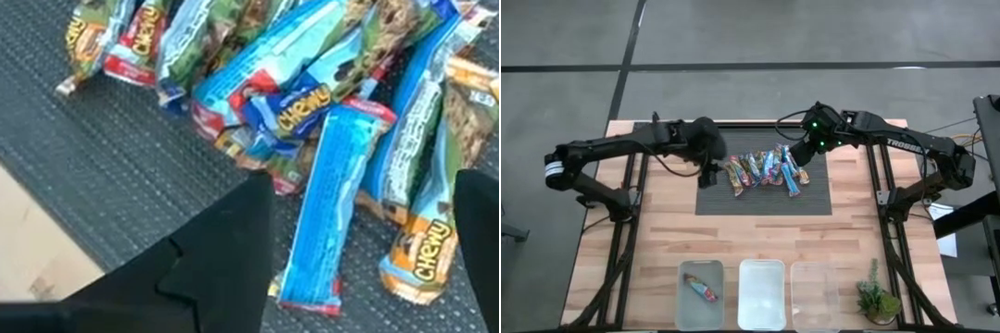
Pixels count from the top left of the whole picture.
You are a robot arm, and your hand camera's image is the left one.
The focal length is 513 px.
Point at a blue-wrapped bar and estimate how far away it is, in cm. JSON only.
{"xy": [327, 208], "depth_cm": 27.3}
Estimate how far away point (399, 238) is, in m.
0.280
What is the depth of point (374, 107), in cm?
27.6
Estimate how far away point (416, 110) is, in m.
0.280
